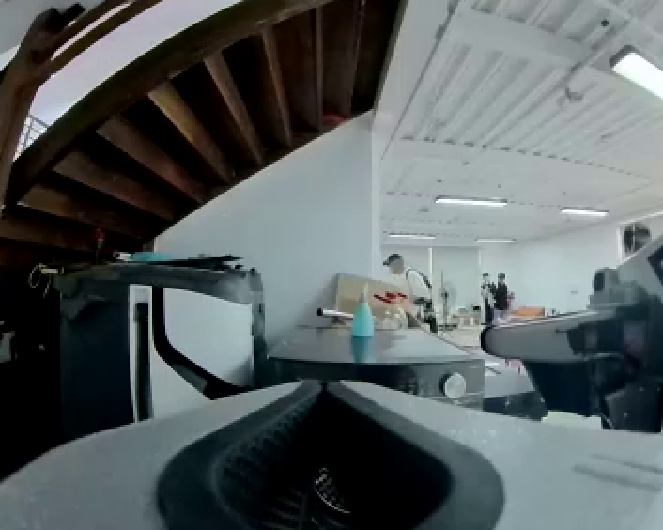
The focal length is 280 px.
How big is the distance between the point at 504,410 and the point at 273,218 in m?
1.90

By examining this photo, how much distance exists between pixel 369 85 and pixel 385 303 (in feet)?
5.44

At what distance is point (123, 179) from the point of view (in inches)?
54.93

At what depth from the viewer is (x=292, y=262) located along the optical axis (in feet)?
7.07

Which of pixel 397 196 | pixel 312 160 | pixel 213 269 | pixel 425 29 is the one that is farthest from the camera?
pixel 397 196

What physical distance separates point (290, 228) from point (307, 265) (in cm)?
32.0

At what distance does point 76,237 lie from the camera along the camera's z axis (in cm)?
141.3

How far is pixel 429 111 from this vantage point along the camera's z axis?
2.40 meters

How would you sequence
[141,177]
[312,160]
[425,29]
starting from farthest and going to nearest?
[312,160], [141,177], [425,29]

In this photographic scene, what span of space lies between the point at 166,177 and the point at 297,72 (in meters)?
1.01

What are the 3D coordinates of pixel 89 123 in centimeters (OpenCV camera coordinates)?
(-98.8, -56.3, 84.9)

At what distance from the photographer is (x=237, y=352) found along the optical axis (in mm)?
913

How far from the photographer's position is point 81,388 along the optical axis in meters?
0.72

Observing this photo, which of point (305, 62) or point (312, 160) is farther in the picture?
point (312, 160)

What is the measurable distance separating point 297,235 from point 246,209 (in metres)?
0.45

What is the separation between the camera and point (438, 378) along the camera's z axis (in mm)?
709

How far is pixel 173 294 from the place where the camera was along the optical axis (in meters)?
0.81

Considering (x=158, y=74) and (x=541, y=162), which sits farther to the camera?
(x=541, y=162)

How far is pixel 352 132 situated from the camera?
89.28 inches

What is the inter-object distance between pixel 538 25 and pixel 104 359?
276.6 centimetres

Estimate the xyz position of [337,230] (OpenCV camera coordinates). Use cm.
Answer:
(4.5, -27.5, 222.4)

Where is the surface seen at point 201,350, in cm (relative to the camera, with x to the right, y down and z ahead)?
(-40.4, 27.4, 83.0)

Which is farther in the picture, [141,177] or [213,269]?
[141,177]
